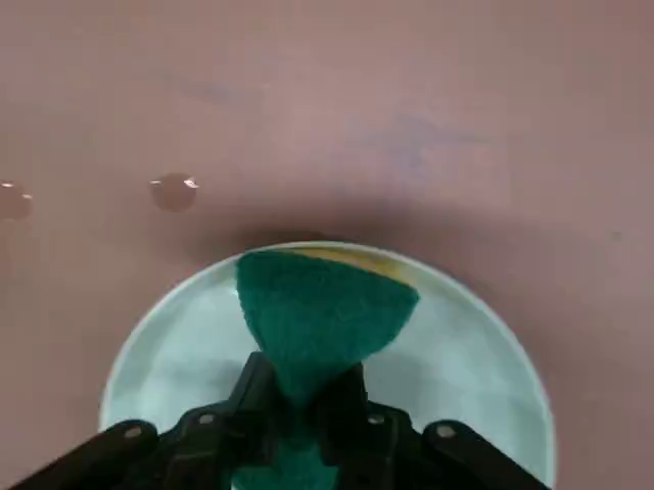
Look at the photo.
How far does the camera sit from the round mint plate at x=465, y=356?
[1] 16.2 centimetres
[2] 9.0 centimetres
1
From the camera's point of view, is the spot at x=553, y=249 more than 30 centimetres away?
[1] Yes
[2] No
2
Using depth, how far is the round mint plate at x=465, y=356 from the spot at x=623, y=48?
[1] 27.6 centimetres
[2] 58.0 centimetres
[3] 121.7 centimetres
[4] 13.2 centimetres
4
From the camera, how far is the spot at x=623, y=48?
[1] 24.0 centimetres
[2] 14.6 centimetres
2
